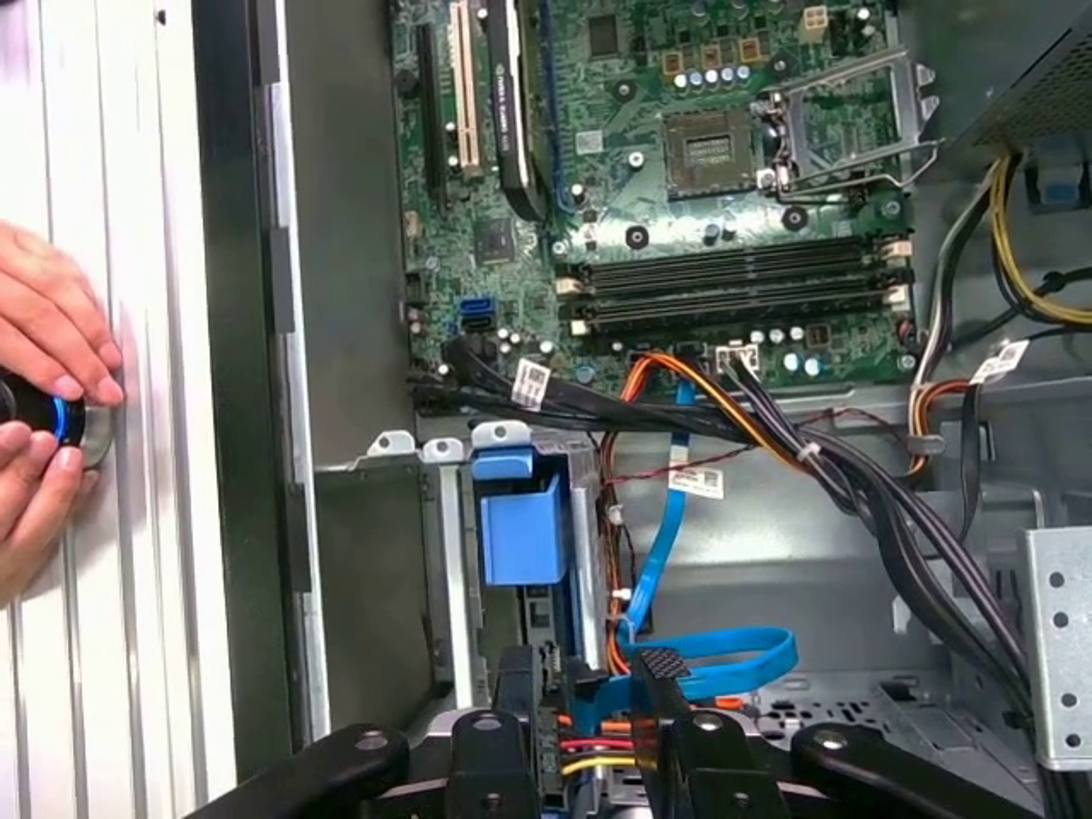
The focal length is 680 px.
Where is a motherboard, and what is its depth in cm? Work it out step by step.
Location: (638, 174)
Opposite edges: (403, 197), (904, 192)
Apparent size = √((904 − 403)² + (197 − 192)²) = 501 px
Real size ≈ 24.6 cm
Distance = focal length × real size ÷ apparent size = 680 × 24.6 ÷ 501 = 33.4 cm
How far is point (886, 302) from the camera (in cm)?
29.9
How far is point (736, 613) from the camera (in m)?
0.34
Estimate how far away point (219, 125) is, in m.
0.20
